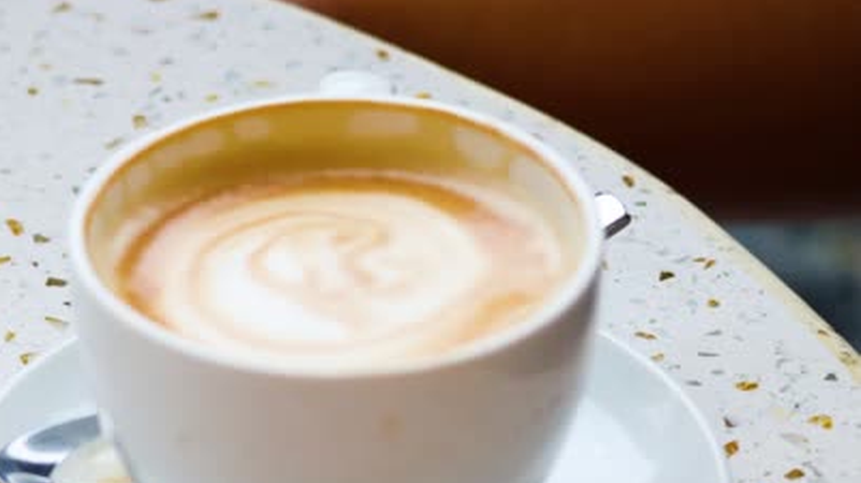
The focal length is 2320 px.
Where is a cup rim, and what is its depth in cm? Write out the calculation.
Location: (340, 370)
Endpoints: (69, 254), (602, 250)
Span in pixels = sqrt((602 - 69)^2 + (254 - 250)^2) = 533 px
Physical span: about 8.9 cm
Distance from the camera = focal length * physical span / span in pixels = 2320 * 8.9 / 533 = 38.7 cm
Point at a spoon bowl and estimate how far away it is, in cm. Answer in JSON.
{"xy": [63, 464], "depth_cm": 44.0}
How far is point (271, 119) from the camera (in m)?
0.44
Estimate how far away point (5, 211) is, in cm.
54.8
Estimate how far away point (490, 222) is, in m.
0.44
